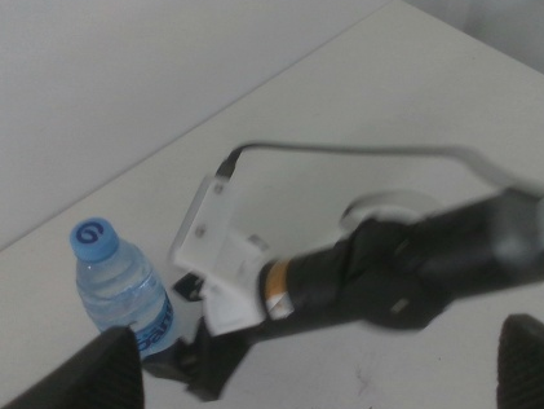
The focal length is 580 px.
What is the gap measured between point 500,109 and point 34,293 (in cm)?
57.5

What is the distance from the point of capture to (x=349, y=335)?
1.813 feet

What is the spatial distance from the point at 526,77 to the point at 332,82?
0.811ft

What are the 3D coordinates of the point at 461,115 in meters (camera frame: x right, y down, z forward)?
(0.233, -0.109, 0.711)

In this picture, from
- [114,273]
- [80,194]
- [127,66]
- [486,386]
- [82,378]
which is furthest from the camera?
[80,194]

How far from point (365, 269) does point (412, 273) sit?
0.03 meters

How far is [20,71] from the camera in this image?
21.50 inches

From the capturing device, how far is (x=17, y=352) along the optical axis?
0.59 meters

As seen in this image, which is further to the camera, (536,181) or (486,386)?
(536,181)

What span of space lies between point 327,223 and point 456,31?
0.37 metres

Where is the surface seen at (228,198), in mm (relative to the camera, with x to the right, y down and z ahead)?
(-33, -4, 447)

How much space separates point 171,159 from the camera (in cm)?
72.6

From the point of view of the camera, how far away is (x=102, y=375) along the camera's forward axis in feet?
0.33

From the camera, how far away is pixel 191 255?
409 millimetres

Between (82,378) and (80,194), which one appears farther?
(80,194)

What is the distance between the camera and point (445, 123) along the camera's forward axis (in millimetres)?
706

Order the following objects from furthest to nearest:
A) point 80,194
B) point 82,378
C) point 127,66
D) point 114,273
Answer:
point 80,194 > point 127,66 > point 114,273 > point 82,378

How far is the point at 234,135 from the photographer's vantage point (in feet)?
2.43

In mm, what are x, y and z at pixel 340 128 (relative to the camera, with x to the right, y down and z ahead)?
(85, -94, 725)

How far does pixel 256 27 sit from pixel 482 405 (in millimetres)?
487

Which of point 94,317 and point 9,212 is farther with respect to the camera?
point 9,212

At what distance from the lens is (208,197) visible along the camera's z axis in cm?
43.6

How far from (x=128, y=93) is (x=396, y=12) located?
0.43m
